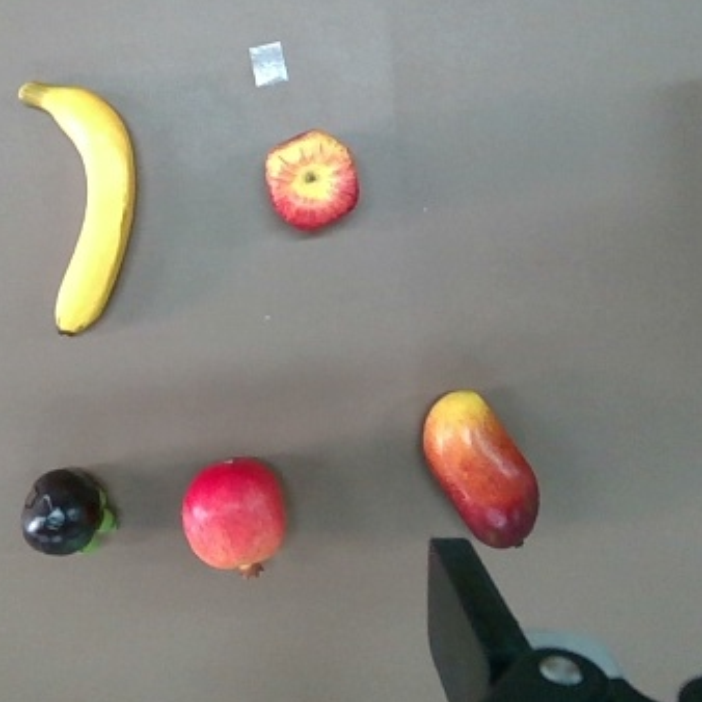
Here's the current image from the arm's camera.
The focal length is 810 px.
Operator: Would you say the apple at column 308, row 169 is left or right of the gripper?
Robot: Confirmed: right.
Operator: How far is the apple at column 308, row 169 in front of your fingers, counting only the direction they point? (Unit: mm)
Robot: 398 mm in the pointing direction.
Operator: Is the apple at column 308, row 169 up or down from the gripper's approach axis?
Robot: You'd move up.
